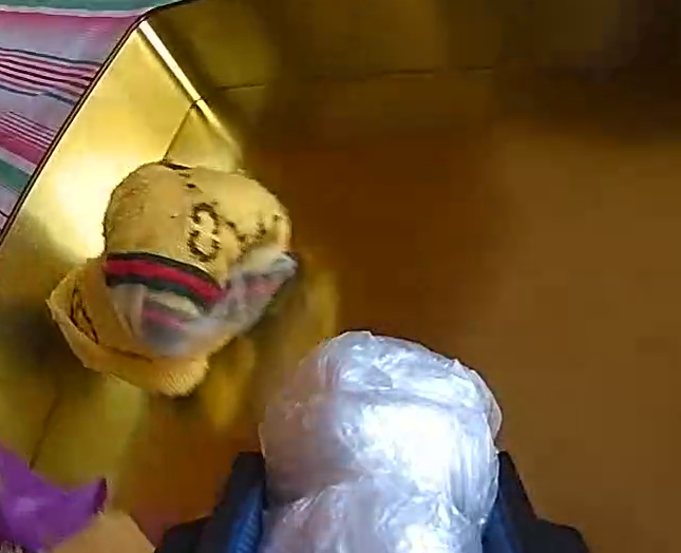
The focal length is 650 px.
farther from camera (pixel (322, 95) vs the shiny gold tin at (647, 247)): Pixel (322, 95)
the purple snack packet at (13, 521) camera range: 0.16 metres
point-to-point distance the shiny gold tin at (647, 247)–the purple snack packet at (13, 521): 0.20 metres
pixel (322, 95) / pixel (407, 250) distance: 0.09 metres
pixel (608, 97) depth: 0.20 metres
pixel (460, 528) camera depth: 0.09 metres
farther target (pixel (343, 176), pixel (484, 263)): Pixel (343, 176)
